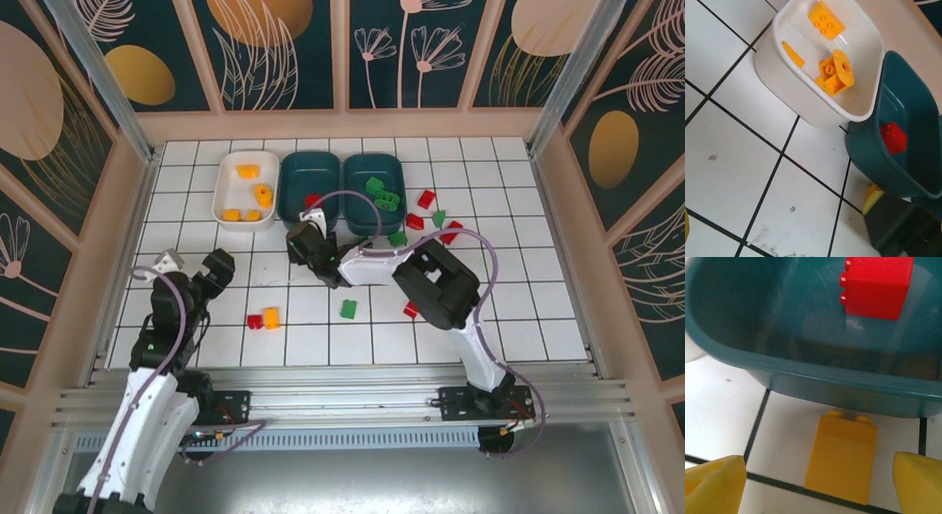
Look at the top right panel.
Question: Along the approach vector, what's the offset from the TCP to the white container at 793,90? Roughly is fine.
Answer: 0.21 metres forward.

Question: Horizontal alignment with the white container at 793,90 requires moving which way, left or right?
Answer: I'm going with left.

